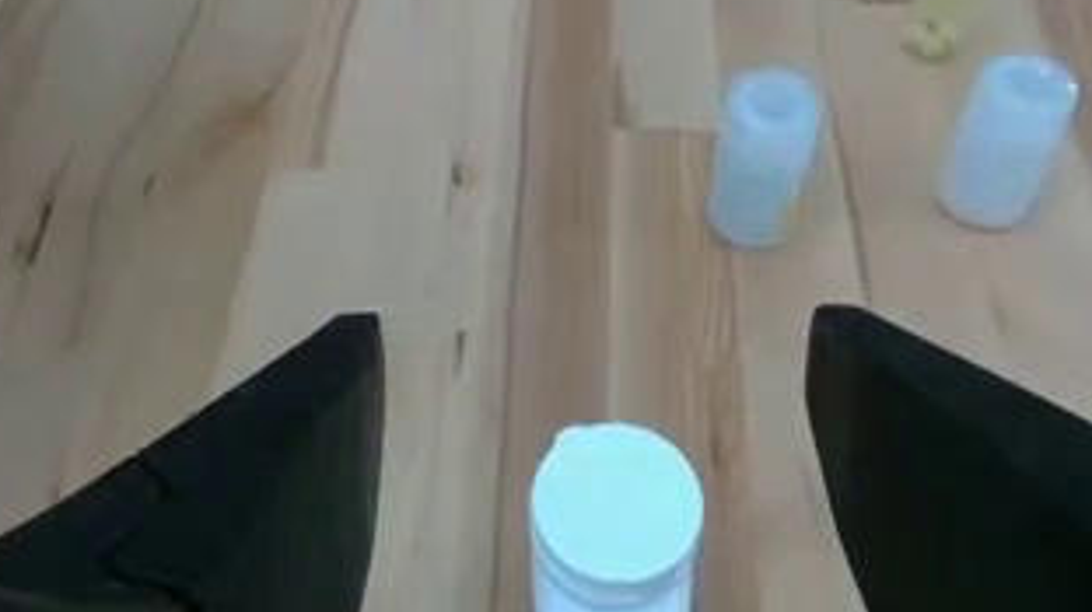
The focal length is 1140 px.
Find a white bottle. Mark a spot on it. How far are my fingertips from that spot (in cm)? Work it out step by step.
Where the fingertips would meet: at (595, 364), depth: about 11.0 cm
White bottle: at (614, 505), depth: about 25.7 cm
Ahead = object depth - fingertip depth = 25.7 - 11.0 = 14.7 cm
Right of the fingertips: about 1.8 cm
Down from the fingertips: about 5.8 cm
Straight-line distance = sqrt(ahead^2 + right^2 + down^2) = sqrt(14.7^2 + 1.8^2 + 5.8^2) = 15.9 cm
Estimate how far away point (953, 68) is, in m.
0.471
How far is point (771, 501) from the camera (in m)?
0.346
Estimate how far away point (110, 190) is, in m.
0.437
